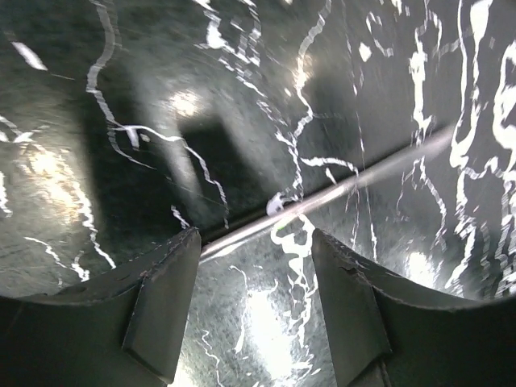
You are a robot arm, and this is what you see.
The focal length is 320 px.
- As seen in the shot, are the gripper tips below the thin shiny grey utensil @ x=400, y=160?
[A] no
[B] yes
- [B]
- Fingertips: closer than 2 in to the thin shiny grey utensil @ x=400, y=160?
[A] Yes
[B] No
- [B]
